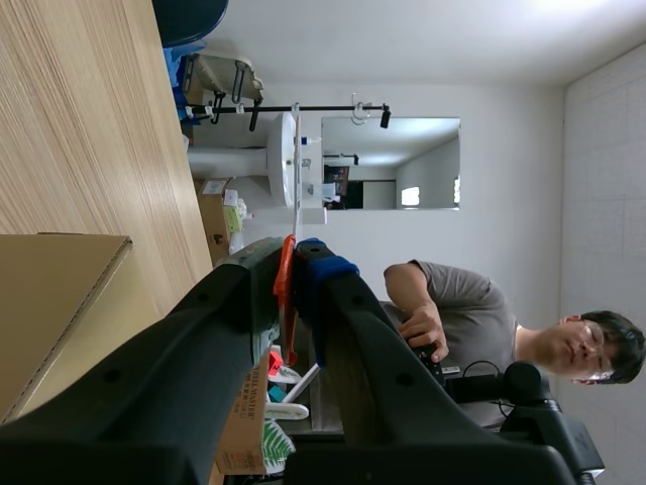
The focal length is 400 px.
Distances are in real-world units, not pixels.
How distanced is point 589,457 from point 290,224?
1.81 meters

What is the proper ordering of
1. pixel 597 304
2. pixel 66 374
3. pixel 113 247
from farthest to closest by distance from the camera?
pixel 597 304
pixel 113 247
pixel 66 374

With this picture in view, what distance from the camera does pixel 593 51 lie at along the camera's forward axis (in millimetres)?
1913

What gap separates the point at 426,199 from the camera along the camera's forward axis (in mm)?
2626

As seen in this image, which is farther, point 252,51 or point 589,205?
point 589,205

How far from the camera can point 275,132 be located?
2115 mm

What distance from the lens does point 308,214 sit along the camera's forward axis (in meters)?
2.22

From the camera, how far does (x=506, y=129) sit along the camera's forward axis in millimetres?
2393

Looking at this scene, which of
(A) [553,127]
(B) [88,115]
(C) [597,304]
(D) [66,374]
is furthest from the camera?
(A) [553,127]

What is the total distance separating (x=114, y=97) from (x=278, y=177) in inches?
72.40

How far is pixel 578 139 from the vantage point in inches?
89.19

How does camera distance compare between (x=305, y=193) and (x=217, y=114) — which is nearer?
(x=217, y=114)

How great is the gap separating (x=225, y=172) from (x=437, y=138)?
4.429ft

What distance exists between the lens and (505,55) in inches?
77.62

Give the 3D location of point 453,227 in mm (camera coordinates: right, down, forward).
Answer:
(781, -76, 2469)

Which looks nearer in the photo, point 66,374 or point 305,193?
point 66,374

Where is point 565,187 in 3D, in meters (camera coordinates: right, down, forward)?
(1.453, -0.322, 2.395)

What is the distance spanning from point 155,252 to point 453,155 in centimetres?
233.0

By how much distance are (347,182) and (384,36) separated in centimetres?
97.4

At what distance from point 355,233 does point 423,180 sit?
59.7 centimetres

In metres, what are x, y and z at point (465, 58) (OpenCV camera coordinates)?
(0.705, -0.937, 2.014)

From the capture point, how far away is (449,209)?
2.46m

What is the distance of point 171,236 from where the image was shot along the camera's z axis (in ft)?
1.53
